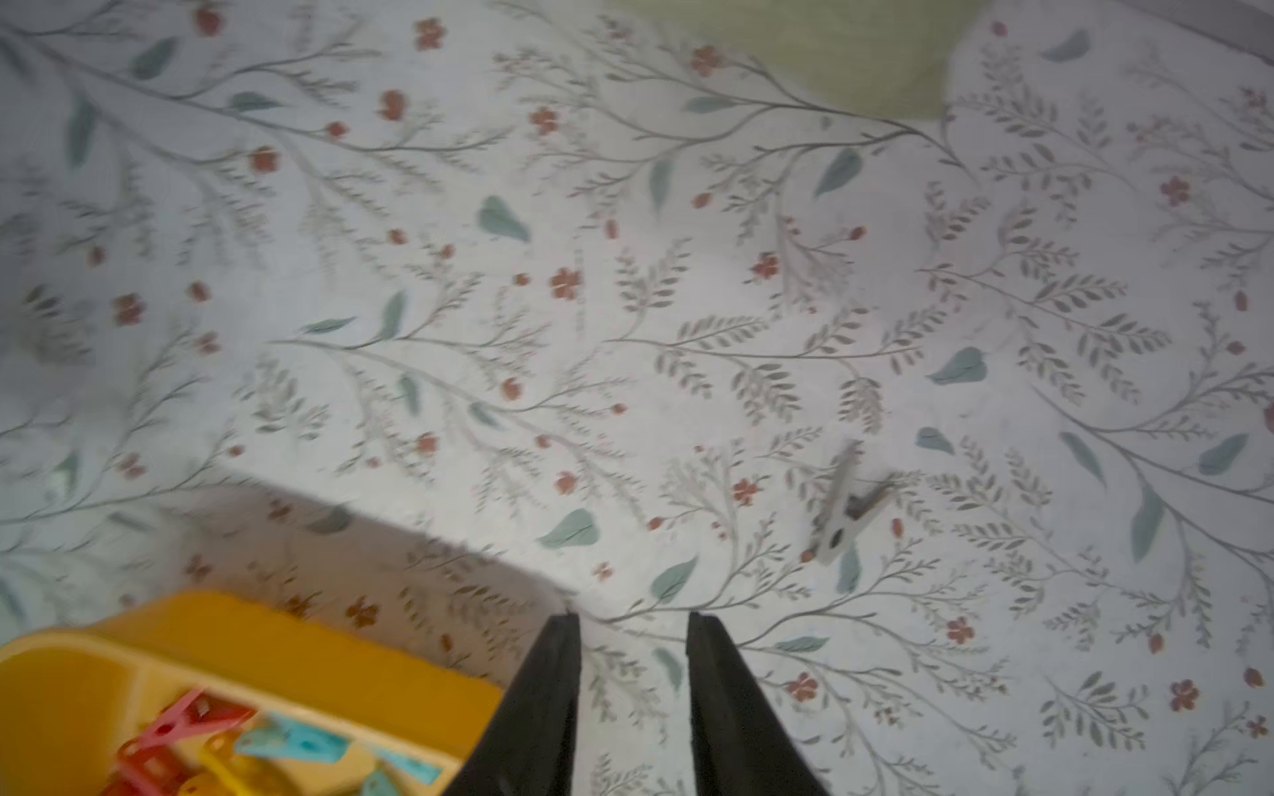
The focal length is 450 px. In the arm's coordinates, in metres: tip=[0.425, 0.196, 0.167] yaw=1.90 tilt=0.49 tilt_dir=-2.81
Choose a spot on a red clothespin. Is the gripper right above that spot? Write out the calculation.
Red clothespin: pixel (201, 714)
Where the gripper would land: (634, 497)
Error right in the picture ≈ -0.229 m
Error up in the picture ≈ -0.108 m
Picture right, in the arm's axes = (cos(yaw), sin(yaw)) = (cos(1.90), sin(1.90)) = (-0.323, 0.946)
Picture up, in the arm's axes = (-sin(yaw), cos(yaw)) = (-0.946, -0.323)
Move = error right · picture right + error up · picture up = -0.229 · (-0.323, 0.946) + (-0.108) · (-0.946, -0.323) = (0.176, -0.182) m
New position = tip + move = (0.425, 0.196) + (0.176, -0.182) = (0.601, 0.014) m
Distance to move = √(0.176² + (-0.182)²) = 0.253 m
Lined up (within 0.02 m)? 0.253 ≥ 0.02, so no
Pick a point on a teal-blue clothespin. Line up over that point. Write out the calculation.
Teal-blue clothespin: pixel (289, 739)
Where the gripper would land: (634, 497)
Error right in the picture ≈ -0.179 m
Error up in the picture ≈ -0.116 m
Picture right, in the arm's axes = (cos(yaw), sin(yaw)) = (cos(1.90), sin(1.90)) = (-0.323, 0.946)
Picture up, in the arm's axes = (-sin(yaw), cos(yaw)) = (-0.946, -0.323)
Move = error right · picture right + error up · picture up = -0.179 · (-0.323, 0.946) + (-0.116) · (-0.946, -0.323) = (0.168, -0.132) m
New position = tip + move = (0.425, 0.196) + (0.168, -0.132) = (0.593, 0.064) m
Distance to move = √(0.168² + (-0.132)²) = 0.214 m
Already lined up (within 0.02 m)? 0.214 ≥ 0.02, so no
